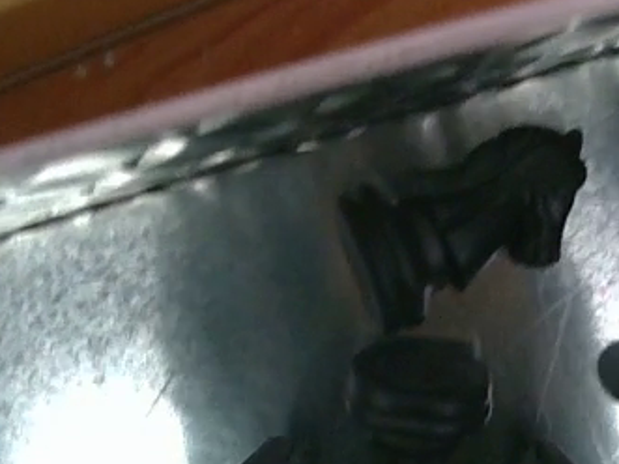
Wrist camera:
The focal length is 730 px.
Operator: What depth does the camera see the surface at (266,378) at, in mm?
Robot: 102 millimeters
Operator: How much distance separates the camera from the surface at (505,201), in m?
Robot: 0.084 meters
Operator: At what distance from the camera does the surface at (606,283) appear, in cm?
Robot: 9.4 centimeters
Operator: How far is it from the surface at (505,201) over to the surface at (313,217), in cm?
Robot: 2.7 centimeters
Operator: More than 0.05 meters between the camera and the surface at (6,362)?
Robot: Yes
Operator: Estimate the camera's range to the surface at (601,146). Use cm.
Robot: 9.2 centimeters
